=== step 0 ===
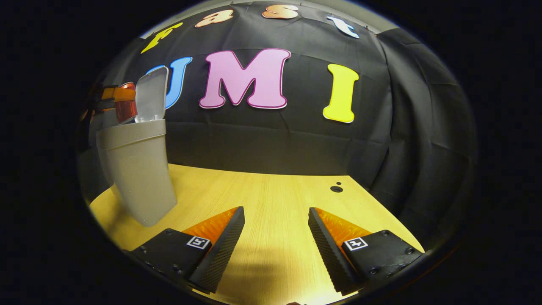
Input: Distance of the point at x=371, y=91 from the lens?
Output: 0.559 m
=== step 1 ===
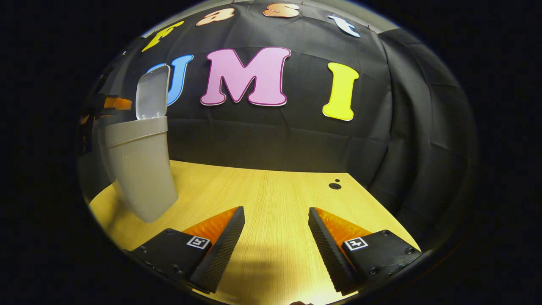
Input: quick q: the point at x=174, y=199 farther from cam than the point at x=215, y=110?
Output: no
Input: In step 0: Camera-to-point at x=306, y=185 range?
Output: 0.611 m
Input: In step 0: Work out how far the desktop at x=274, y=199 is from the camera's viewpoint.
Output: 0.483 m
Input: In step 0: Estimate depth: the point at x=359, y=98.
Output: 0.576 m
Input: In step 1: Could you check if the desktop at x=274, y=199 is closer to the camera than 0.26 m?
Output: no
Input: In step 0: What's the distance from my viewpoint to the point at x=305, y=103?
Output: 0.577 m
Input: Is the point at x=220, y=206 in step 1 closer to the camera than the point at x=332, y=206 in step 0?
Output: yes
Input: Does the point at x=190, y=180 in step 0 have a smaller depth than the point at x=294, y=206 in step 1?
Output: no
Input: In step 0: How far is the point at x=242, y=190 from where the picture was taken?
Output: 0.520 m
